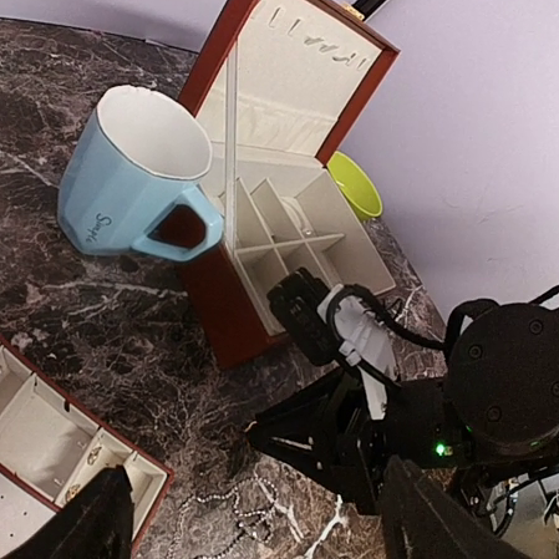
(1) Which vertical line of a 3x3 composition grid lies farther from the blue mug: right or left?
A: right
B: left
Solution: A
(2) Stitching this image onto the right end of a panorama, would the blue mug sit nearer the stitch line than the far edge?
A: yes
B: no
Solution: A
